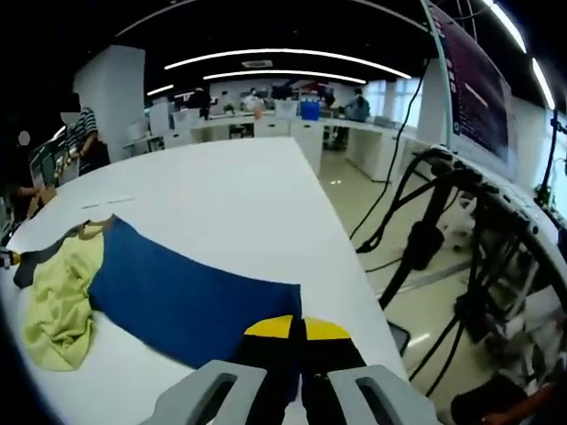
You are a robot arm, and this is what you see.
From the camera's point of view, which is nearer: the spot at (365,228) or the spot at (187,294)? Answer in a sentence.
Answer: Looking at the spot at (365,228) and the spot at (187,294), the camera sits closer to the spot at (187,294).
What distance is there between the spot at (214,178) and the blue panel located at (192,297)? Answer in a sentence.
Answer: distance from the spot at (214,178) to the blue panel located at (192,297) is roughly 0.35 m
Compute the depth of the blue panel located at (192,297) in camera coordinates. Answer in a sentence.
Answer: In this image, the depth of the blue panel located at (192,297) is roughly 0.17 m.
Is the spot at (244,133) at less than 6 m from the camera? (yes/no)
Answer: yes
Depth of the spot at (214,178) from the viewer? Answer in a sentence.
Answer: From where the picture was taken, the spot at (214,178) is about 0.46 m away.
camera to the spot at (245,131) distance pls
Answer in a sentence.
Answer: From where the picture was taken, the spot at (245,131) is about 4.21 m away.
